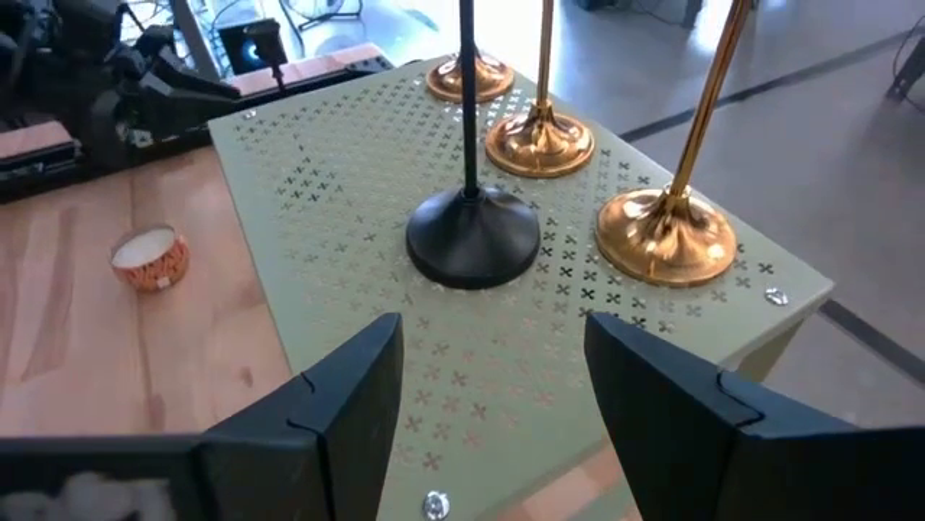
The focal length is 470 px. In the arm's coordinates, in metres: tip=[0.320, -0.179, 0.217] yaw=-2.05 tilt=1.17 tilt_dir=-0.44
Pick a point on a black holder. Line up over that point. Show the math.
Black holder: at (470, 238)
Spot straight below the gripper: (508, 472)
Gap right in the image: about -0.010 m
Gap up in the image: about 0.099 m
Image right, in the arm's axes = (cos(yaw), sin(yaw)) = (cos(-2.05), sin(-2.05)) = (-0.461, -0.887)
Image up, in the arm's axes = (-sin(yaw), cos(yaw)) = (0.887, -0.461)
Move = gap right * image right + gap up * image up = -0.010 * (-0.461, -0.887) + 0.099 * (0.887, -0.461) = (0.092, -0.037) m
Goal = tip + move = (0.320, -0.179) + (0.092, -0.037) = (0.412, -0.216) m
Distance to move = sqrt(0.092^2 + (-0.037)^2) = 0.099 m
Lined up to begin with (within 0.02 m)? 0.099 >= 0.02, so no
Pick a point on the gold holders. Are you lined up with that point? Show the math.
Gold holders: at (672, 230)
Spot straight below the gripper: (508, 472)
Gap right in the image: about 0.086 m
Gap up in the image: about 0.103 m
Image right, in the arm's axes = (cos(yaw), sin(yaw)) = (cos(-2.05), sin(-2.05)) = (-0.461, -0.887)
Image up, in the arm's axes = (-sin(yaw), cos(yaw)) = (0.887, -0.461)
Move = gap right * image right + gap up * image up = 0.086 * (-0.461, -0.887) + 0.103 * (0.887, -0.461) = (0.052, -0.124) m
Goal = tip + move = (0.320, -0.179) + (0.052, -0.124) = (0.372, -0.303) m
Distance to move = sqrt(0.052^2 + (-0.124)^2) = 0.134 m
Lined up (within 0.02 m)? 0.134 >= 0.02, so no
